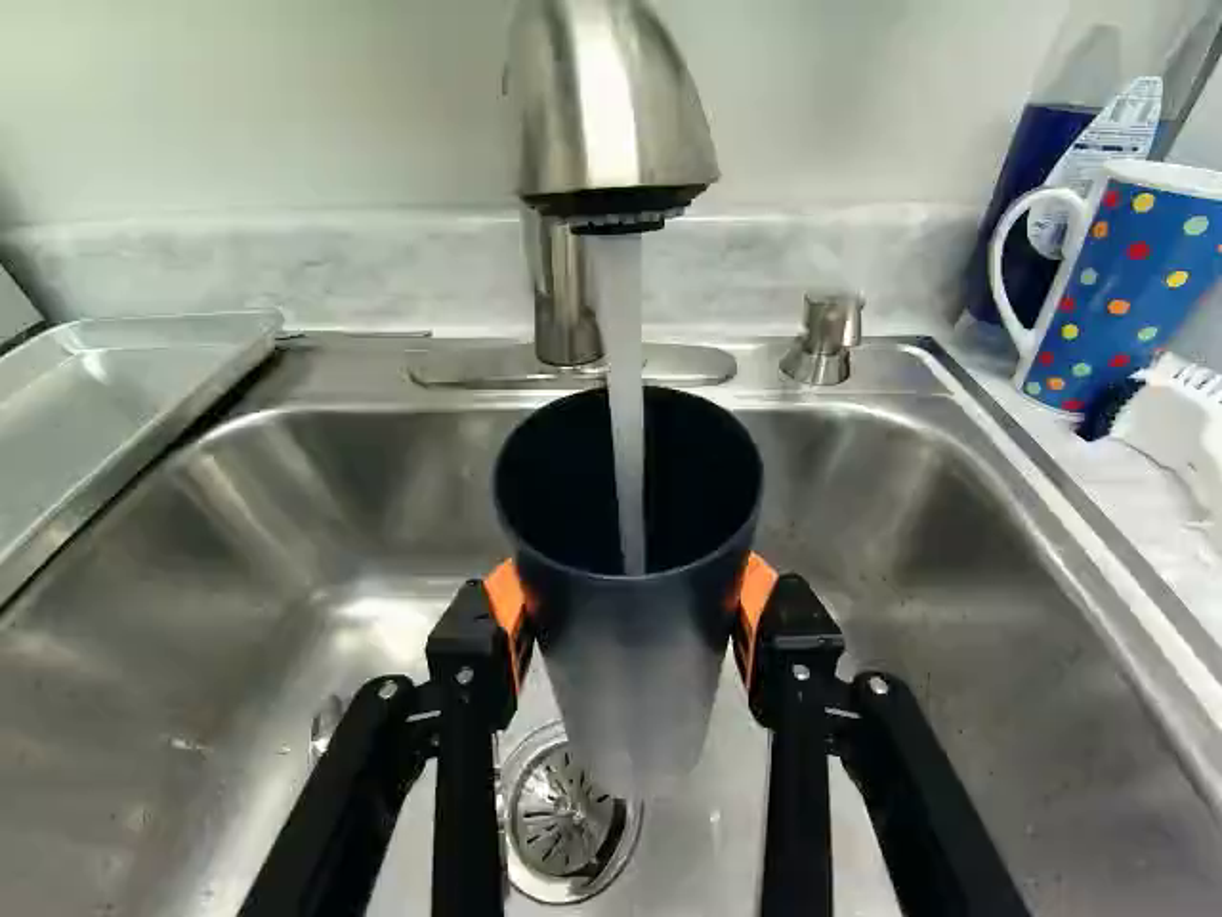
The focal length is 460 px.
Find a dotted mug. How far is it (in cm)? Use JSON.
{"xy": [1142, 239], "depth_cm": 24.4}
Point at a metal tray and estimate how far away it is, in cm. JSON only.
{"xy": [117, 419], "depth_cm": 33.3}
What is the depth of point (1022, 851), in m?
0.237
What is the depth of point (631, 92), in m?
0.100
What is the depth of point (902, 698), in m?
0.115
